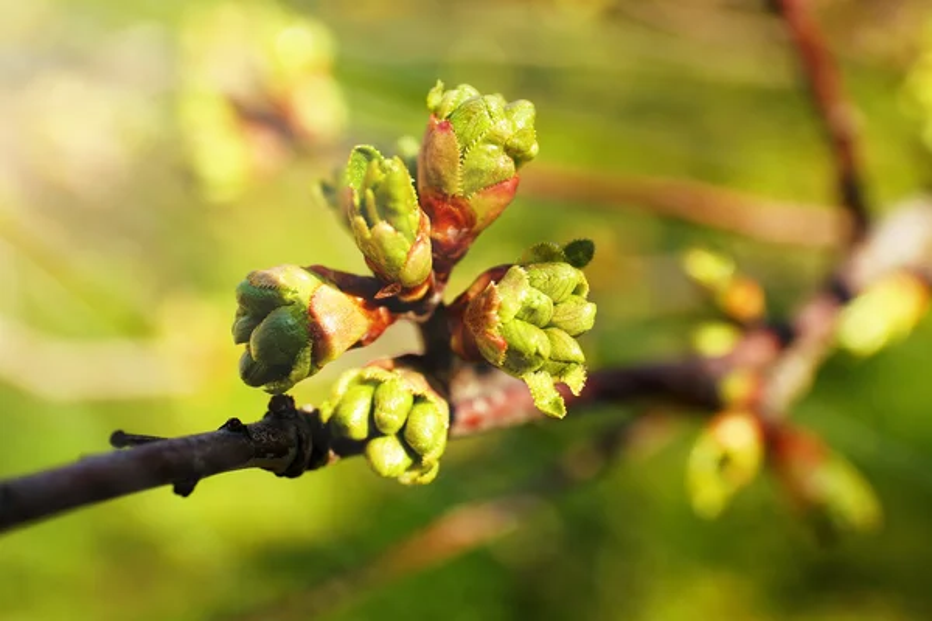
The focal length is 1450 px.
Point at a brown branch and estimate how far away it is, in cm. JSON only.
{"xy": [692, 205], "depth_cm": 19.8}
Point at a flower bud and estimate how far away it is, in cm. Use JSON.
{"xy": [471, 162], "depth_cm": 10.2}
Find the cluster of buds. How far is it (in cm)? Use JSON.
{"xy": [410, 284], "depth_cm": 10.2}
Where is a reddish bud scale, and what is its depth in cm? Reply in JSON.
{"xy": [469, 319], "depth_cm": 10.4}
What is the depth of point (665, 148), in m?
0.277
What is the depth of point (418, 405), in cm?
10.4
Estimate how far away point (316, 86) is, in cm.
20.0
